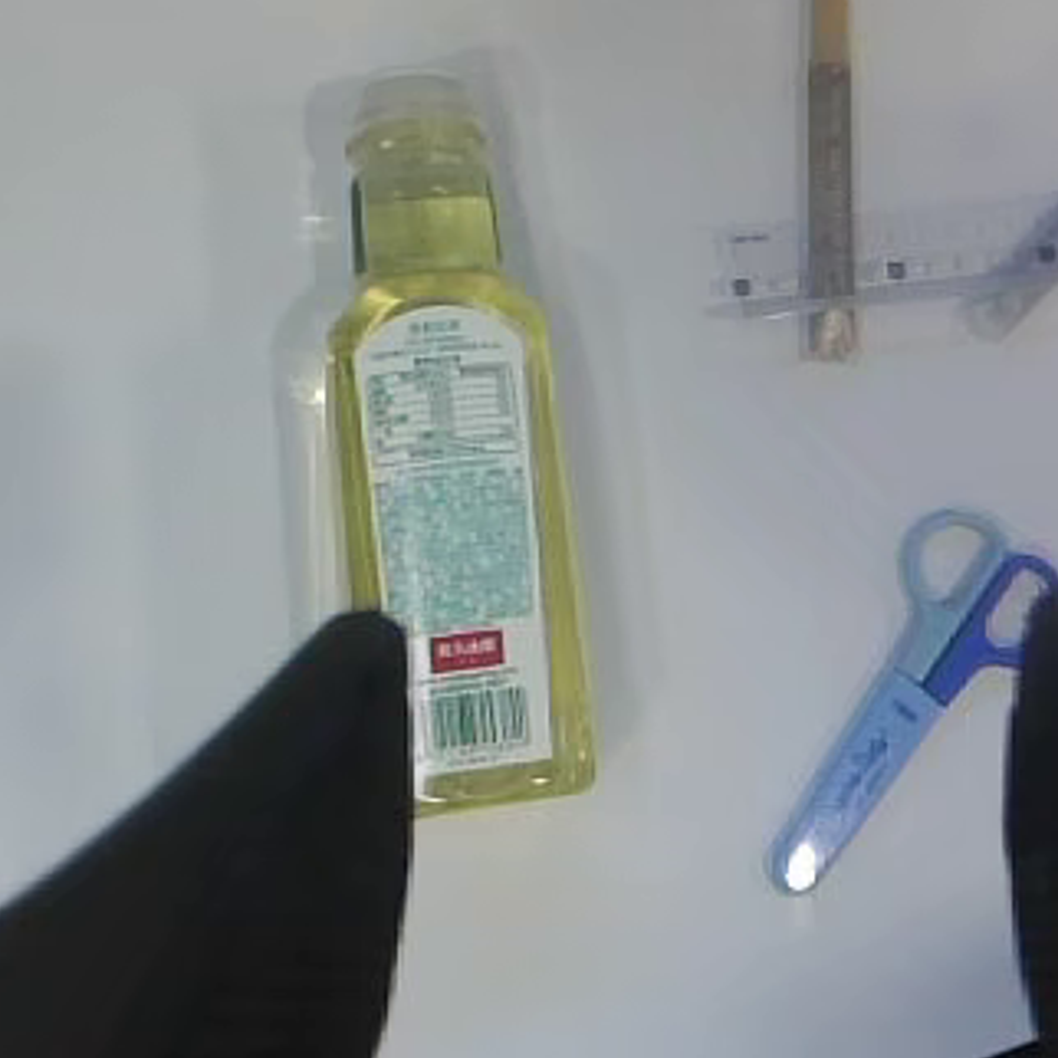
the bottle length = 7.8 inches
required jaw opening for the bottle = 2.2 inches
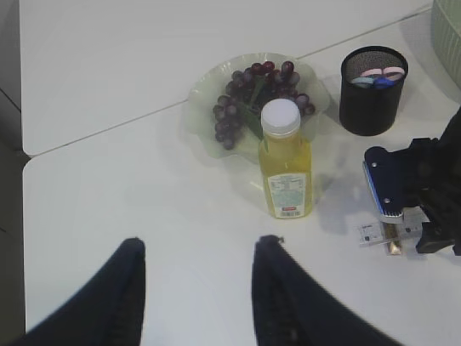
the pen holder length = 5.0 inches
